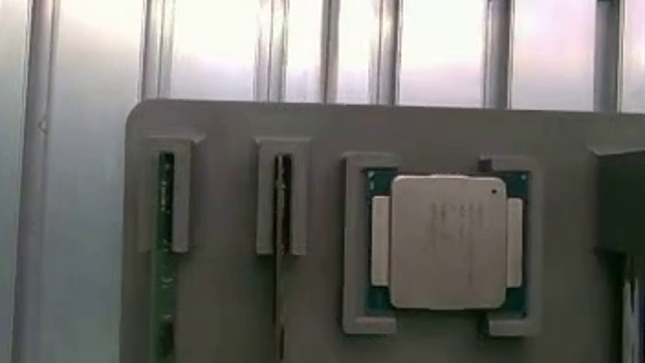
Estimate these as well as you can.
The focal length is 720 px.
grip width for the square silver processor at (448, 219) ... 3.8 cm.
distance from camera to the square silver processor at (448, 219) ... 22.9 cm.
